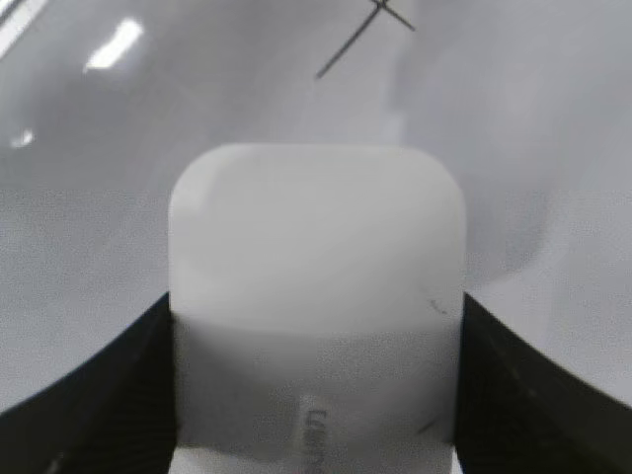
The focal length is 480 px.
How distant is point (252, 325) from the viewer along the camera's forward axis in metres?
0.098

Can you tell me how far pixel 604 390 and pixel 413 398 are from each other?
7.98 inches

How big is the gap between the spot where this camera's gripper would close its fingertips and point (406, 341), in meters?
0.030

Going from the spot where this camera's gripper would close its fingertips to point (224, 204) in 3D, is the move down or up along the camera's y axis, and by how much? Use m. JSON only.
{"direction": "up", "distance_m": 0.028}

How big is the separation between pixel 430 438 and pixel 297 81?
0.184 metres

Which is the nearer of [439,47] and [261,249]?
[261,249]

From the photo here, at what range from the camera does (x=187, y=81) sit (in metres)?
0.245

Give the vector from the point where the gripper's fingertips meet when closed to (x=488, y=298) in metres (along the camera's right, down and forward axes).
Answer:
(0.087, 0.015, 0.126)

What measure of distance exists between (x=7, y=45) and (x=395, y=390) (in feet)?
0.848

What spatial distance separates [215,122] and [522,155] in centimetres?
15.3

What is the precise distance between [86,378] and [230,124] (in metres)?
0.182

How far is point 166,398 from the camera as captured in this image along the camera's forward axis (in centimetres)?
9.8

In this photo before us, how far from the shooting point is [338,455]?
9.9cm

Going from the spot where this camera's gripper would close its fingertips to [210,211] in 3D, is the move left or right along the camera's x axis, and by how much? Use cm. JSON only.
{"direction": "left", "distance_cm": 2.1}

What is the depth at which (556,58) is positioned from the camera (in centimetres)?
23.2

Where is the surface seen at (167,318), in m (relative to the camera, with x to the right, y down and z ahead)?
(-0.031, 0.021, 0.100)

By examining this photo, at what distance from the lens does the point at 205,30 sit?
0.242 metres

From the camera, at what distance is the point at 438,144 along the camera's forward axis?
240 millimetres

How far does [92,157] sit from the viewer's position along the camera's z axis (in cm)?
25.2

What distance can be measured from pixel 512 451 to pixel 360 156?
0.058m

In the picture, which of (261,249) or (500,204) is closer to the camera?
(261,249)

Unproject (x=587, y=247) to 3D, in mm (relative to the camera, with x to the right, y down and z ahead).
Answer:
(132, 14, 241)

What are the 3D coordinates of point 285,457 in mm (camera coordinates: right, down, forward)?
(-7, 49, 99)

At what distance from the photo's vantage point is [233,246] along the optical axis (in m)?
0.098
